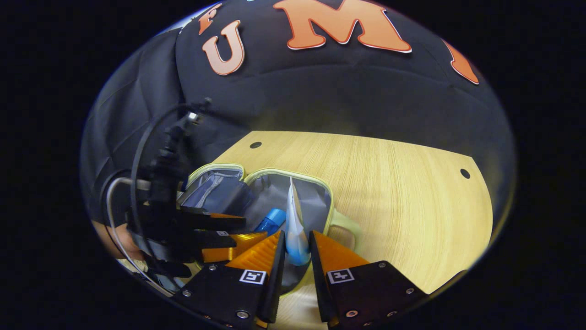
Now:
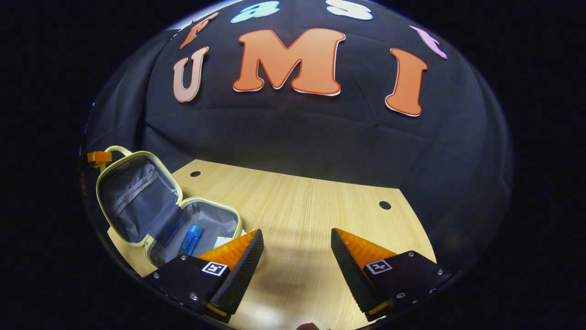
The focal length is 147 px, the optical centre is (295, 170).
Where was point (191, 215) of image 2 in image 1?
[259, 192]
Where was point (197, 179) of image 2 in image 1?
[259, 150]
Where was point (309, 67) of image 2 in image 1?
[370, 26]
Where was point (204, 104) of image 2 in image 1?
[255, 70]
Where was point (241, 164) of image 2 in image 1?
[310, 130]
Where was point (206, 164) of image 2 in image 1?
[266, 133]
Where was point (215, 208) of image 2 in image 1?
[290, 179]
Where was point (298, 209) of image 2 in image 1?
[386, 177]
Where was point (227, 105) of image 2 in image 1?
[285, 66]
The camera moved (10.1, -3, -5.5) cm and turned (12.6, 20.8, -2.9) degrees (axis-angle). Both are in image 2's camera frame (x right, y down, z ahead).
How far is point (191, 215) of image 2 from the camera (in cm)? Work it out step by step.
Same point in image 1: (259, 192)
Lens distortion: too large to triangulate
Depth ≈ 34.6 cm
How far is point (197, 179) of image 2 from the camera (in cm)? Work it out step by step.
Same point in image 1: (259, 150)
Lens distortion: too large to triangulate
Depth ≈ 54.4 cm
